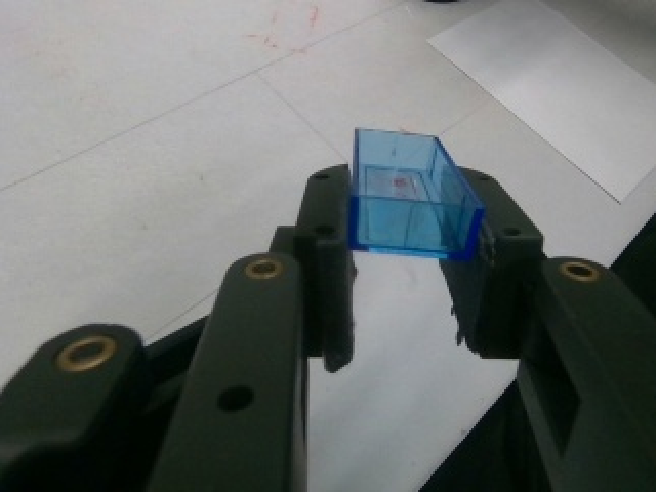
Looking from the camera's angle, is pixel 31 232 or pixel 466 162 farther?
pixel 466 162

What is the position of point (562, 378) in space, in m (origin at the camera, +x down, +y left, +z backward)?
(0.023, -0.041, -0.074)

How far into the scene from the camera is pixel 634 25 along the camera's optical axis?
0.30 m

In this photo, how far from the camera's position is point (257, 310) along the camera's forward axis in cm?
7.0

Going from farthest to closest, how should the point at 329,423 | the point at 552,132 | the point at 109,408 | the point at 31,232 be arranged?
1. the point at 552,132
2. the point at 31,232
3. the point at 329,423
4. the point at 109,408

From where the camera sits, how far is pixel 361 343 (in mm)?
180

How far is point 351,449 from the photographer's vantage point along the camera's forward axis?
0.530 feet

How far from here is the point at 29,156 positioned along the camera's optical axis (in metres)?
0.21

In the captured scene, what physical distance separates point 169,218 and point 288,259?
131mm

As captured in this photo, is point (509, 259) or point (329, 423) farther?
point (329, 423)

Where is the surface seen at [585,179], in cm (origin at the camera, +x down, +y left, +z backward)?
(-3.7, -14.1, -23.1)

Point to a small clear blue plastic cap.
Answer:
[411, 179]

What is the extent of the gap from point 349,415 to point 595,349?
122 millimetres

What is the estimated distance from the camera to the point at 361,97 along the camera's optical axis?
0.797ft

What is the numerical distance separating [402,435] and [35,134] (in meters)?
0.21

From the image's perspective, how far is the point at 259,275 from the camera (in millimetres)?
80

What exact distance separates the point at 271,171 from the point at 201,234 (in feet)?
0.15

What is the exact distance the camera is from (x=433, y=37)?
272 millimetres
